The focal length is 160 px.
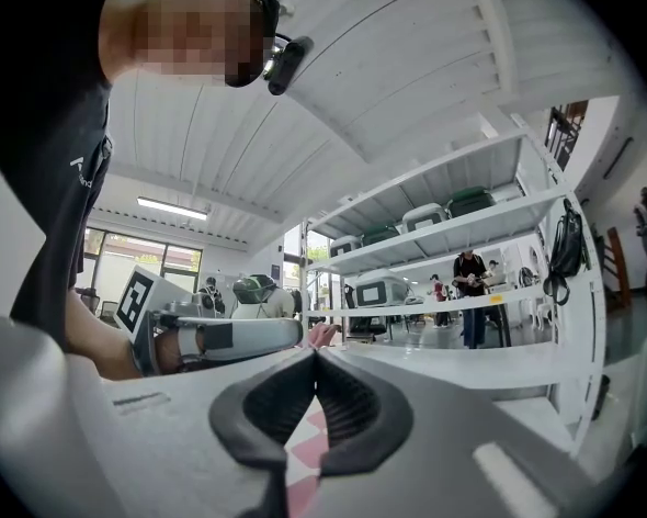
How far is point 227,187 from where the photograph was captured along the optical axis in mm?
2563

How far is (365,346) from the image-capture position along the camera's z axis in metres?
1.64

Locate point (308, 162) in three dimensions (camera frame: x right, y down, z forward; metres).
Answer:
(-0.211, -1.431, 2.275)

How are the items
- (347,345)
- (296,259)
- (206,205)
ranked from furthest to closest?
(296,259)
(206,205)
(347,345)

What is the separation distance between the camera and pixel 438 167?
0.97 m

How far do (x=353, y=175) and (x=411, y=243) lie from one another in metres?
1.62

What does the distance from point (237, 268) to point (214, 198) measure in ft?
8.43

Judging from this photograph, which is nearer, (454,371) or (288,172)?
(454,371)

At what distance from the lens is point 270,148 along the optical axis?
1969 mm

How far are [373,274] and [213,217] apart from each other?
386.2 cm

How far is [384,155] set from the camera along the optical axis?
1983 mm

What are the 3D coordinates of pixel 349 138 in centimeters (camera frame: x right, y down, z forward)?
(34.2, -155.8, 188.6)

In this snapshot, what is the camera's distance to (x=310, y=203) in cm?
284.9

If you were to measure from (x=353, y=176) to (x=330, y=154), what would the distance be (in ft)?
1.49

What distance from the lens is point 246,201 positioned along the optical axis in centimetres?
301.6

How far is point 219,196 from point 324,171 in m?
1.94

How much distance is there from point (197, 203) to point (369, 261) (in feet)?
11.42

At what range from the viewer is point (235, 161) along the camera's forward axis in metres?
2.08

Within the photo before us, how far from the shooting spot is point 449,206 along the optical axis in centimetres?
100.7

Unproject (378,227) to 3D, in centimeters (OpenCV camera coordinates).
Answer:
(49.7, -28.2, 144.3)

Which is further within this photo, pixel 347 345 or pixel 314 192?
pixel 314 192

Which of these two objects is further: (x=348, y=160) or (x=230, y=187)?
(x=230, y=187)

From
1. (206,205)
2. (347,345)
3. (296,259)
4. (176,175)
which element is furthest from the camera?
(296,259)
